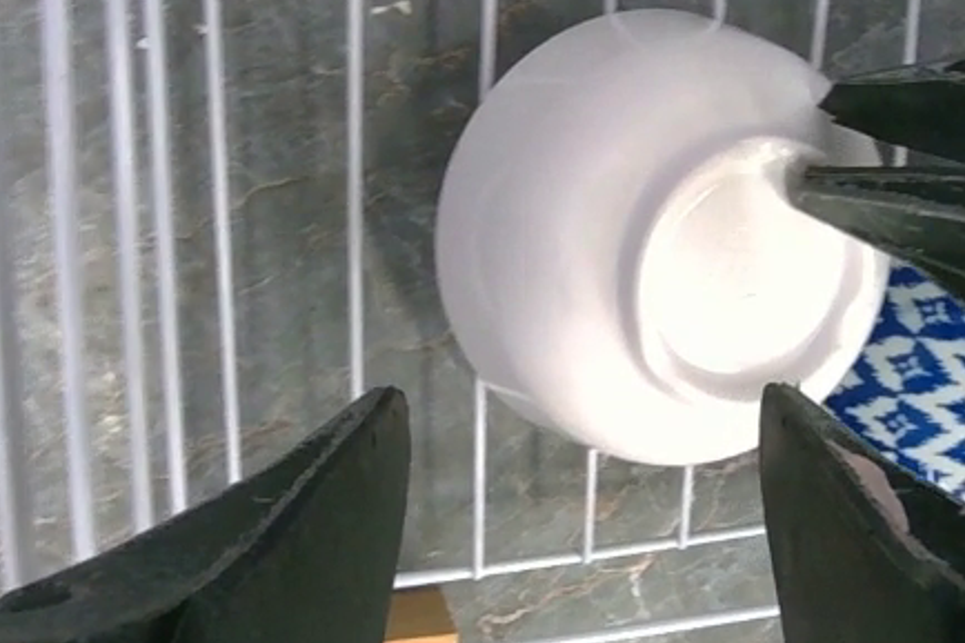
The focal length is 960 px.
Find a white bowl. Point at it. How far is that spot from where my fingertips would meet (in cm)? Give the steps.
Where the fingertips would meet: pixel (580, 408), depth: about 14.9 cm
White bowl: pixel (645, 285), depth: about 18.7 cm
Ahead = object depth - fingertip depth = 18.7 - 14.9 = 3.8 cm
Right of the fingertips: about 1.2 cm
Down from the fingertips: about -1.9 cm
Straight-line distance = sqrt(ahead^2 + right^2 + down^2) = sqrt(3.8^2 + 1.2^2 + (-1.9)^2) = 4.4 cm
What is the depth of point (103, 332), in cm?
23.2
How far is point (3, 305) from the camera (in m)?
0.22
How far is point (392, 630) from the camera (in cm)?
25.2
